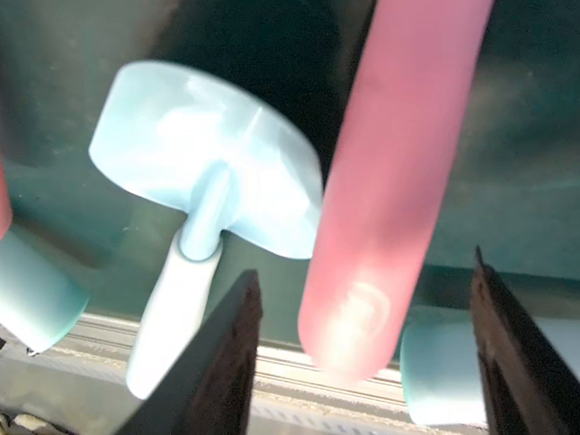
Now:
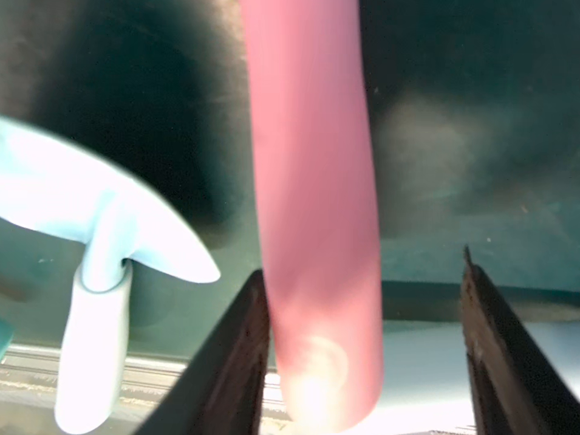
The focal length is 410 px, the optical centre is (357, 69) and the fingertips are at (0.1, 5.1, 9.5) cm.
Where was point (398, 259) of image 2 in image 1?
[500, 247]
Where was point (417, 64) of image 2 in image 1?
out of view
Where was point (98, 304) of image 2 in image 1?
[189, 272]
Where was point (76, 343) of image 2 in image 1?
[161, 310]
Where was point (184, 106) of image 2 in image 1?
[321, 81]
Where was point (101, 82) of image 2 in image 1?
[245, 52]
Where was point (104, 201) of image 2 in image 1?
[214, 171]
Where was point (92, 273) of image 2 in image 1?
[191, 241]
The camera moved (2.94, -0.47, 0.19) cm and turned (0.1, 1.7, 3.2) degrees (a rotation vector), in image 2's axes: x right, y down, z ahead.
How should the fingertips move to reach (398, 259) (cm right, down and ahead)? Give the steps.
Match in image 1: (500, 247)
Lens distortion: small
Without the rotation = (500, 247) rotated by (-0.1, -1.7, -3.2) degrees = (496, 238)
Parallax in x = 496 - 398 = 98 px
Pixels from centre = 496 - 357 = 139 px
Depth = (focal length * move right - pixels from centre * move ahead) / parallax = (410 * 2.94 - 139 * 0.19) / 98 = (1205.4 - 26.41) / 98 = 1178.99 / 98 = 12.0 cm
Right of the camera ~ 1.2 cm
Down from the camera ~ 5.2 cm
From the fingertips = (right, down, depth) - fingertips = (1.2, 5.2, 12.0) - (0.1, 5.1, 9.5) = (1.1, 0.1, 2.5) cm
Between the fingers? no
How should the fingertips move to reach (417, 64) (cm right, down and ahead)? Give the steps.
Match in image 1: out of view, so can't triangulate
Depth ~ 8.0 cm
Right of the camera = (x - centre x) * depth / focal length = (417 - 357) * 8.0 / 410 = 1.2 cm
Down from the camera = (y - centre y) * depth / focal length = (64 - 69) * 8.0 / 410 = -0.1 cm
From the fingertips = (right, down, depth) - fingertips = (1.2, -0.1, 8.0) - (0.1, 5.1, 9.5) = (1.1, -5.2, -1.5) cm
Between the fingers? no
